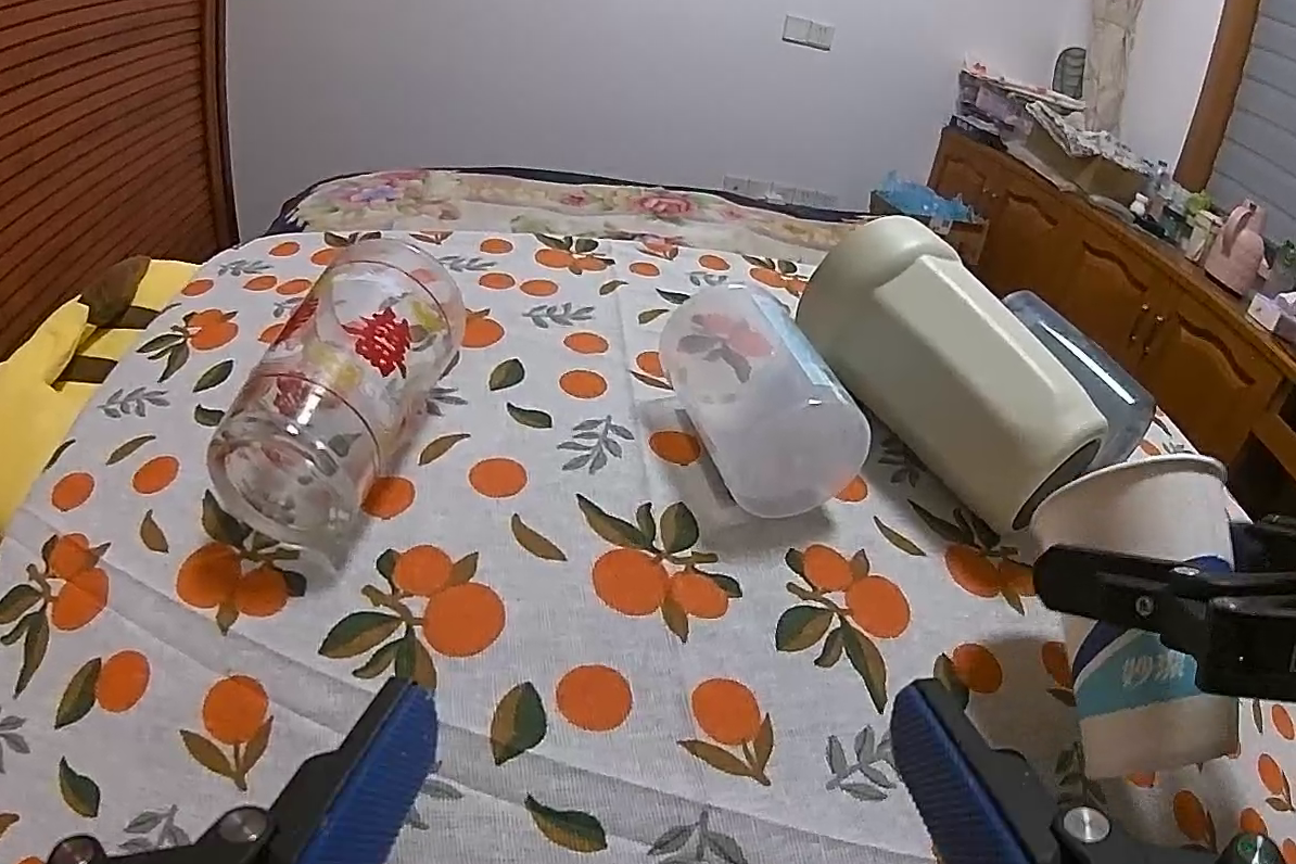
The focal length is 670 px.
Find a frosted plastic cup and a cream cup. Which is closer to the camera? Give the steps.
Frosted plastic cup: at (766, 417), depth ≈ 21.2 cm
Cream cup: at (945, 373), depth ≈ 24.1 cm
Depths: 21.2 < 24.1
Closer to the camera: frosted plastic cup
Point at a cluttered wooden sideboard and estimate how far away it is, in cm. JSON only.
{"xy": [1163, 308], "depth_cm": 120.0}
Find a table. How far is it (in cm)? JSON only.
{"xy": [566, 764], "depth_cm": 16.1}
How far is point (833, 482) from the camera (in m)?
0.237
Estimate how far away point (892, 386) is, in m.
0.264
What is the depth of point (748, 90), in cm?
182.2
